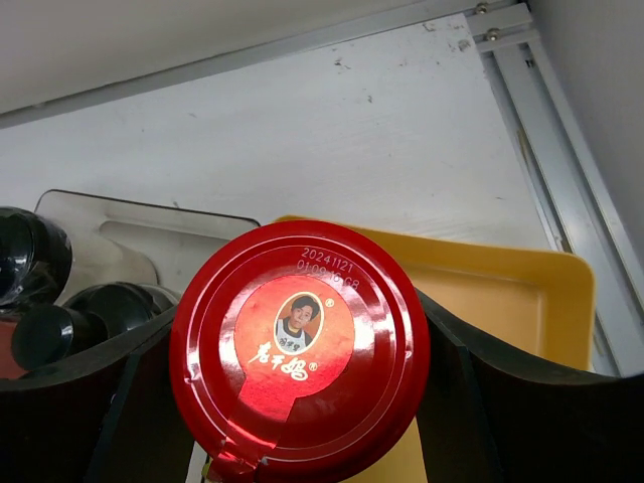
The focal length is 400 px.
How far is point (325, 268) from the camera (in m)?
0.083
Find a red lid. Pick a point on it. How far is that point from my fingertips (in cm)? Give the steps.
Where the fingertips would meet: pixel (309, 295), depth: about 14.9 cm
Red lid: pixel (300, 342), depth: about 7.8 cm
Forward = object depth - fingertip depth = 7.8 - 14.9 = -7.1 cm
Right of the fingertips: about 0.1 cm
Down from the fingertips: about 0.0 cm
Straight-line distance = sqrt(forward^2 + right^2 + down^2) = sqrt((-7.1)^2 + 0.1^2 + 0.0^2) = 7.1 cm
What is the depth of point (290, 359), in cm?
7.7
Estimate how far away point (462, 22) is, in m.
0.329
